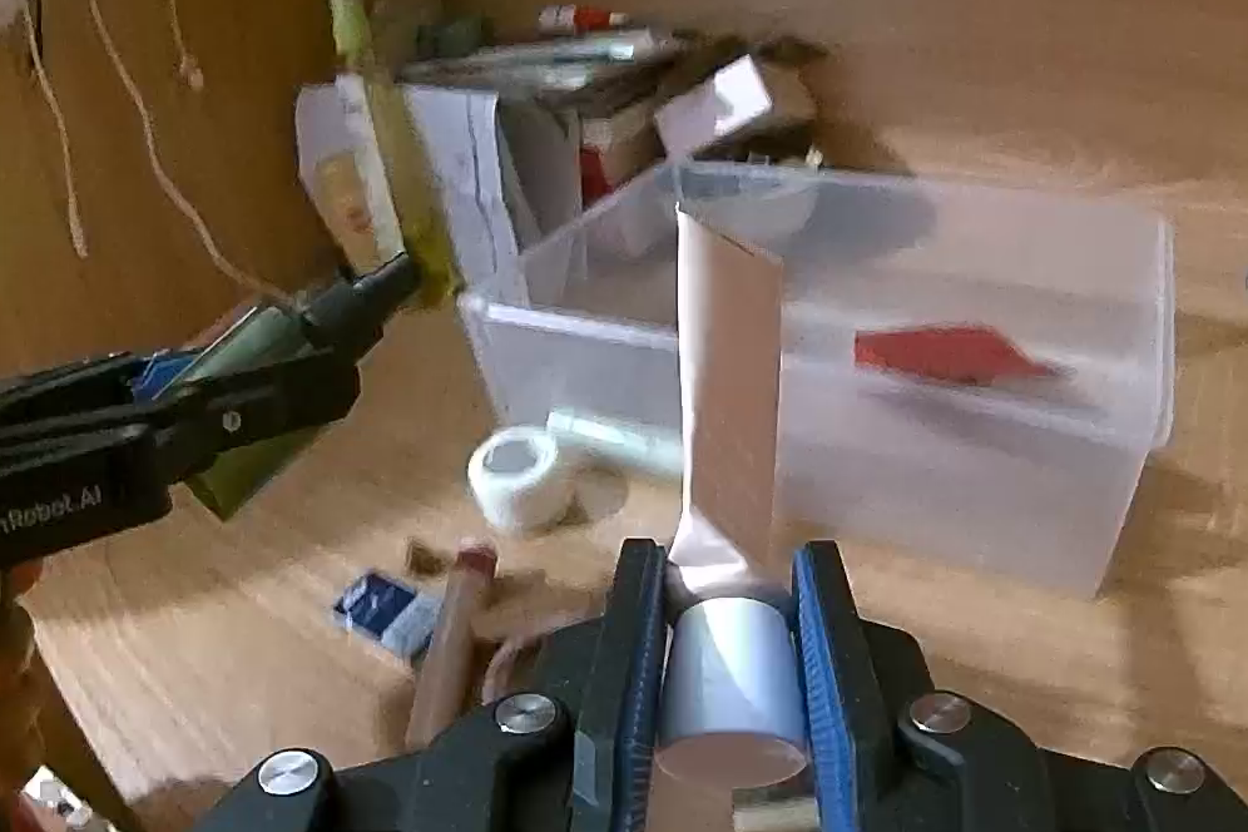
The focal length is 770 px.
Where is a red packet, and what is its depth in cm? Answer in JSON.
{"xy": [947, 352], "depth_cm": 31.6}
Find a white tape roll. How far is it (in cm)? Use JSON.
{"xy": [524, 479], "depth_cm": 28.4}
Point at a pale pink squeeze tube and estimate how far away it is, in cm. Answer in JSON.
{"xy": [727, 397], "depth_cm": 13.3}
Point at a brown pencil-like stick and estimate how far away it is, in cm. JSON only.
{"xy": [445, 648], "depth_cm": 22.9}
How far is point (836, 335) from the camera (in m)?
0.38
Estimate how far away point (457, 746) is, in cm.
7.1
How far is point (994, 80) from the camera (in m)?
0.41
